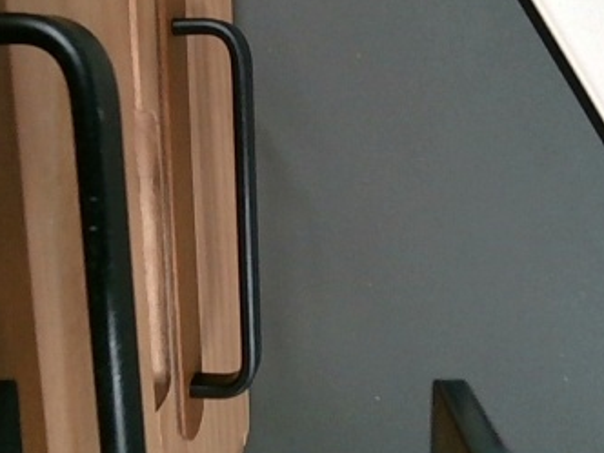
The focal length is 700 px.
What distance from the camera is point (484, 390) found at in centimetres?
45.3

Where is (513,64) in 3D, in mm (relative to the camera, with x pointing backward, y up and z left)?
(-397, 92, -120)

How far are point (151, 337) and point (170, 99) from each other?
0.10 m

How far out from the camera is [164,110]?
28.4 centimetres

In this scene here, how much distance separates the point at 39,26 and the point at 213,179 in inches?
8.34

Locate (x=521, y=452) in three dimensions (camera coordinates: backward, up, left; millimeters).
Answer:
(-461, -139, -136)

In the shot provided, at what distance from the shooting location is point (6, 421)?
135 millimetres

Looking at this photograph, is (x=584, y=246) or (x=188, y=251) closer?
(x=188, y=251)

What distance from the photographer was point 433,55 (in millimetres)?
401

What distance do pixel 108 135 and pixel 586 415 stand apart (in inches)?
15.30

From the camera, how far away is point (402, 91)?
0.41 meters

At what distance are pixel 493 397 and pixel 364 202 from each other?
0.479 ft

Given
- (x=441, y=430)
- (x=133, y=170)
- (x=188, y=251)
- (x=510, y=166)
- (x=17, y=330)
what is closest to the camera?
(x=441, y=430)

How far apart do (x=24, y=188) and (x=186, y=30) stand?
0.454 ft

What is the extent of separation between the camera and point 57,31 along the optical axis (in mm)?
146

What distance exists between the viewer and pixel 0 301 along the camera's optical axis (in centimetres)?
16.5

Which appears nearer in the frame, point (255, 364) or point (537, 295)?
point (255, 364)

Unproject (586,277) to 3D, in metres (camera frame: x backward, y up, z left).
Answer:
(-0.425, -0.029, -0.166)

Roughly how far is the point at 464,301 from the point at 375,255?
0.197ft

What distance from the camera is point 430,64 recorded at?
0.40m

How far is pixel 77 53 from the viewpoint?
146 mm

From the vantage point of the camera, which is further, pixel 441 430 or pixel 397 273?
pixel 397 273

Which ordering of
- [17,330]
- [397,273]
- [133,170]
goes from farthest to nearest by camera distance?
1. [397,273]
2. [133,170]
3. [17,330]
